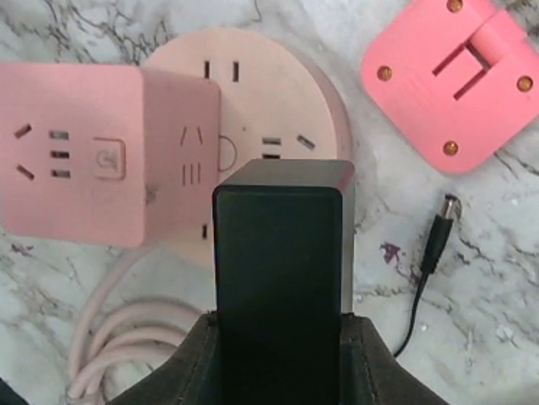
1. What's the grasp width for the small pink square adapter seen at [455, 75]?
A) 3.6 inches
B) 2.3 inches
C) 1.4 inches
D) 0.9 inches
B
2. I want to know how far the small pink square adapter seen at [455, 75] is from the camera.
A) 26.7 inches
B) 8.6 inches
C) 47.0 inches
D) 15.1 inches
B
3. Could you tell me how far apart the pink cube socket seen at [97, 172] and the black plug block seen at [279, 317] really are?
A) 14.9 inches
B) 5.8 inches
C) 9.3 inches
D) 3.6 inches
D
4. Could you estimate how far the black barrel connector seen at [441, 235] is from the camera?
A) 2.7 inches
B) 18.1 inches
C) 5.0 inches
D) 9.5 inches
D
